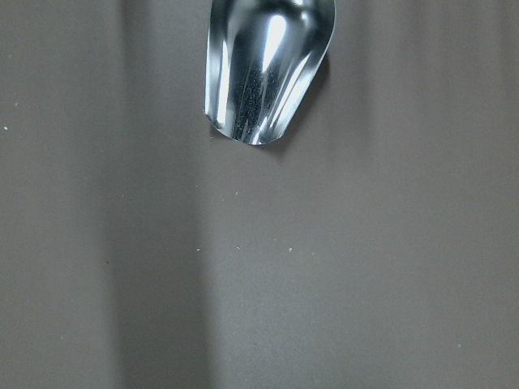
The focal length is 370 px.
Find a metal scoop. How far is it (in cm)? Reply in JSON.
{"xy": [268, 44], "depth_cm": 30.0}
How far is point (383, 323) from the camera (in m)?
0.339
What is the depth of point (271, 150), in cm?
33.0
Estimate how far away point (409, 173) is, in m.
0.331
